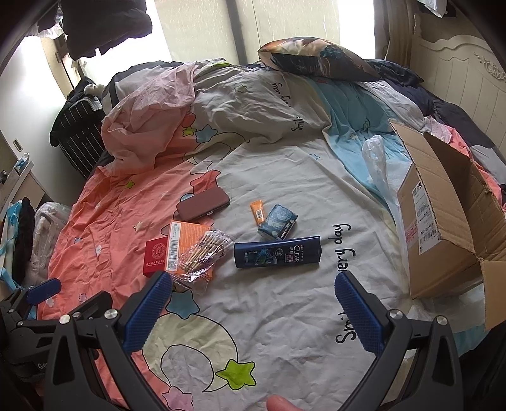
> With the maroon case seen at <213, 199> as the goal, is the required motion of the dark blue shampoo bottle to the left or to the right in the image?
left
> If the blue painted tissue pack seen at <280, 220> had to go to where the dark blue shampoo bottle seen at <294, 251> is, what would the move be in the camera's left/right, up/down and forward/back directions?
1.6 cm to the right, 4.6 cm down, 4.5 cm back
